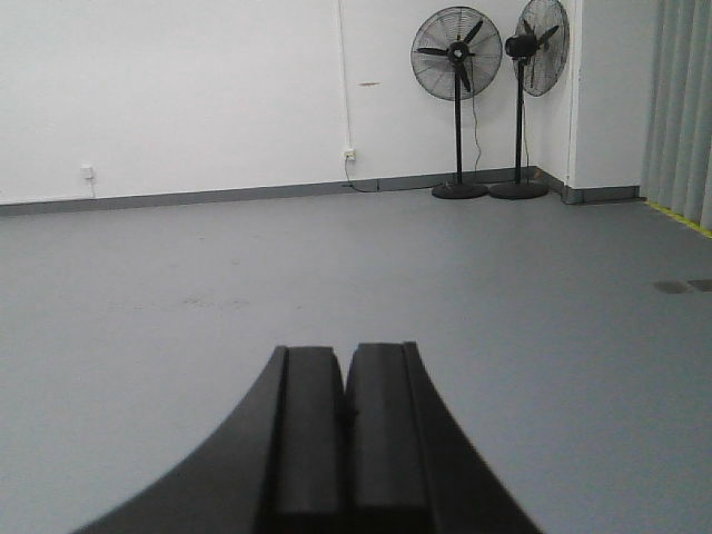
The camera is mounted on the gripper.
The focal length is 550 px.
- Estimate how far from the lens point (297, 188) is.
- Somewhere near 4.18 metres.
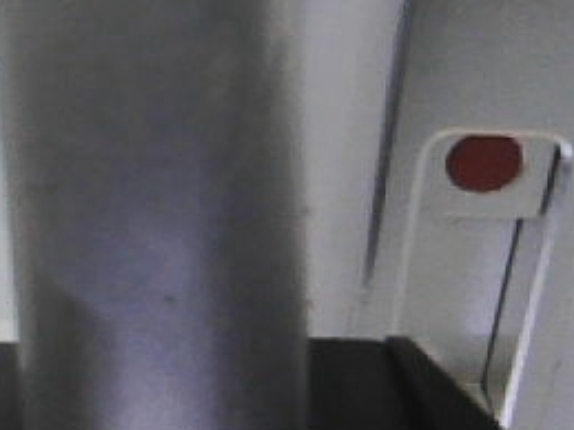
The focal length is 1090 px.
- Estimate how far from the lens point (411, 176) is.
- Somewhere near 0.22 metres.
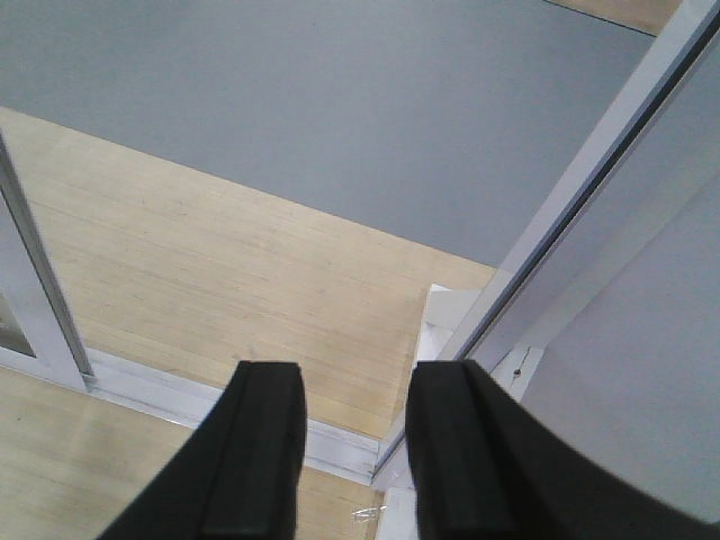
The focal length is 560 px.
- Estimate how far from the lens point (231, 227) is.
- Somewhere near 1.27 metres.
